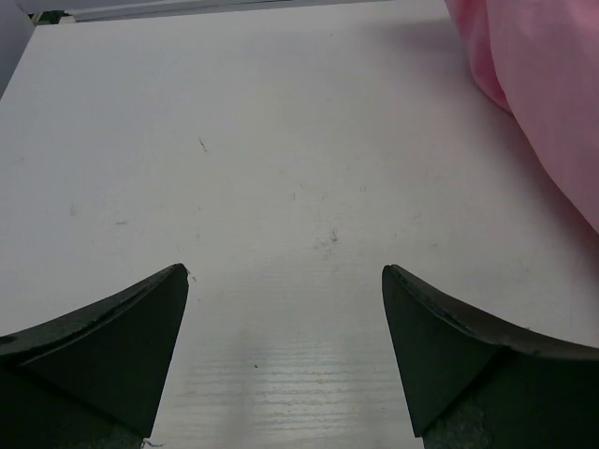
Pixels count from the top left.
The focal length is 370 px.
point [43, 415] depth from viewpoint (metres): 0.07
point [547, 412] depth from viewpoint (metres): 0.06
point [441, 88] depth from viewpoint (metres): 0.32
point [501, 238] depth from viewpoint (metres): 0.24
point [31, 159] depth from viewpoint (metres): 0.30
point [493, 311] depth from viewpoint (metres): 0.22
